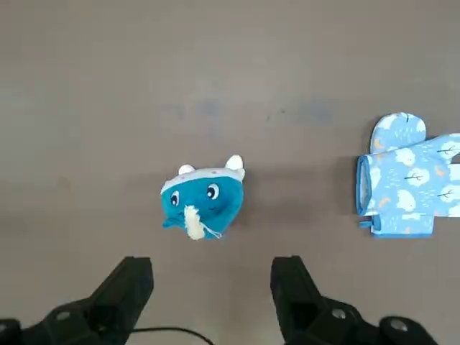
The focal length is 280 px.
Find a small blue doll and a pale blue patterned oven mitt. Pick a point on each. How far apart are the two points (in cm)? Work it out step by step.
Small blue doll: pixel (204, 200), depth ≈ 41.9 cm
Pale blue patterned oven mitt: pixel (409, 185), depth ≈ 55.2 cm
Gap in the image plane ≈ 39.7 cm
Depth gap = 55.2 - 41.9 = 13.3 cm
Total distance = √(gap in the image plane² + depth gap²) = √(39.7² + 13.3²) = 41.9 cm
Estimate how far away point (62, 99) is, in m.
0.579
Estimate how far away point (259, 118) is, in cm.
57.7
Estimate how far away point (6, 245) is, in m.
0.640
